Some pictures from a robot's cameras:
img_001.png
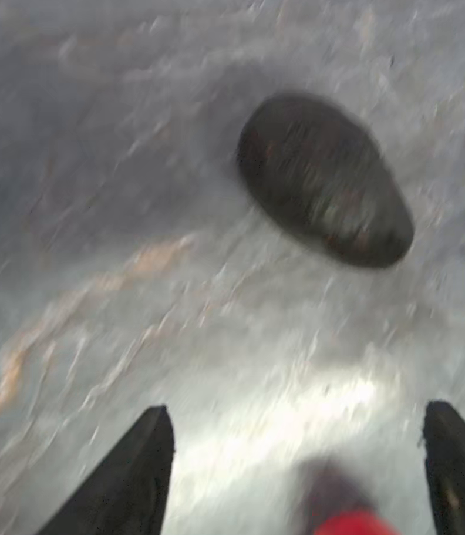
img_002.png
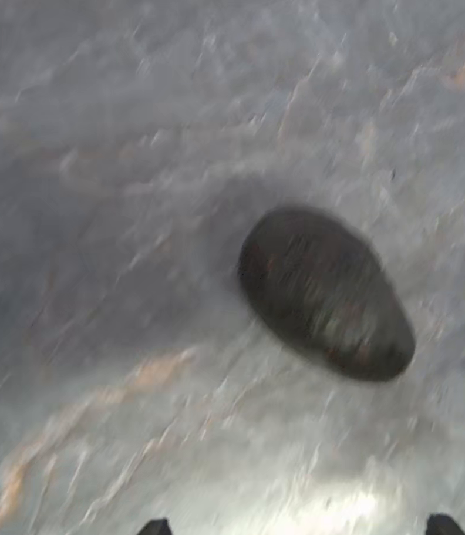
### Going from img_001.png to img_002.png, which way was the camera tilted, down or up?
Up

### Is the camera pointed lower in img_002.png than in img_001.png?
No

